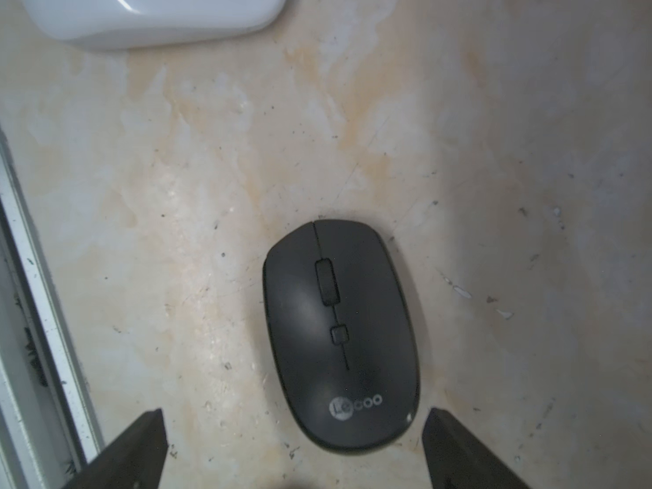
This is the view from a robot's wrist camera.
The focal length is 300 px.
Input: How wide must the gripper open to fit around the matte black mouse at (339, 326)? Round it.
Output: 0.05 m
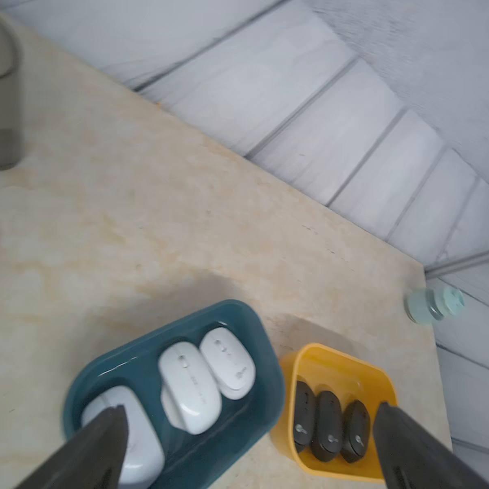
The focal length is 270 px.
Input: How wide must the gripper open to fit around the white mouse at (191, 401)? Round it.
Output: 0.07 m
